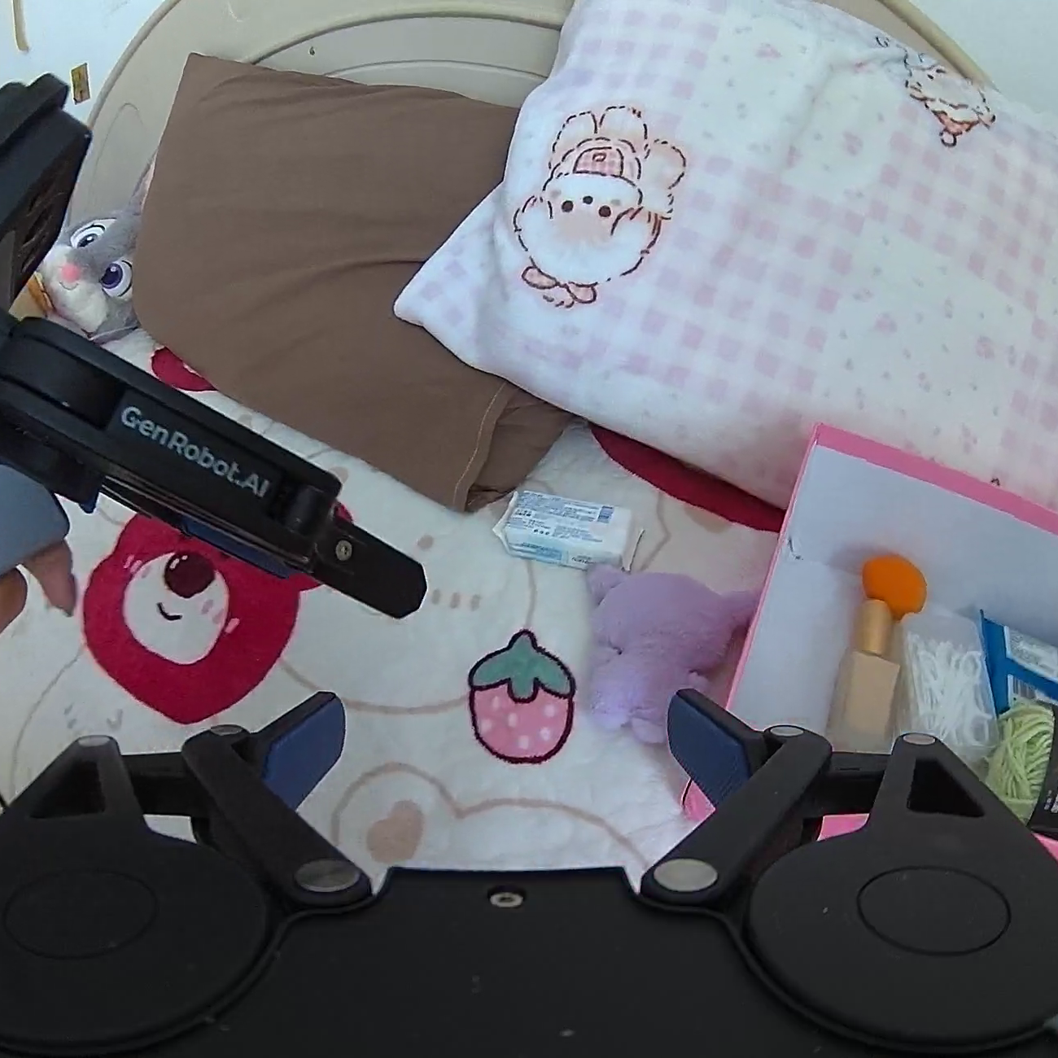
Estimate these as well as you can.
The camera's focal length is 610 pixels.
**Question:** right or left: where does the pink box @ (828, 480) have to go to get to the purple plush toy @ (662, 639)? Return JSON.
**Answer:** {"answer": "left"}

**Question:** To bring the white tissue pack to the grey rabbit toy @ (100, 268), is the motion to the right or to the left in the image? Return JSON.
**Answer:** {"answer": "left"}

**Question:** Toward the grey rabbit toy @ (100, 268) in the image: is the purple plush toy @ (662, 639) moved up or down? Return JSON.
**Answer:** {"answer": "up"}

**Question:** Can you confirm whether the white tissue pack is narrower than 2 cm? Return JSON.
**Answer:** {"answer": false}

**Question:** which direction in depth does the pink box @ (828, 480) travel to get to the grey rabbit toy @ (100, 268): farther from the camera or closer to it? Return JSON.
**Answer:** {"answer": "farther"}

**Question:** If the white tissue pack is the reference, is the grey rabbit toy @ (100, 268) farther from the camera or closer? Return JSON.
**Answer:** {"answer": "farther"}

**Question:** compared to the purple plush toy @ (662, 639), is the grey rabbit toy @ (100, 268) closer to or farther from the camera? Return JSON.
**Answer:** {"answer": "farther"}

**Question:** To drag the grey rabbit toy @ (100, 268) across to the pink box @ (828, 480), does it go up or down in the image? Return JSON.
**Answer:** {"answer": "down"}

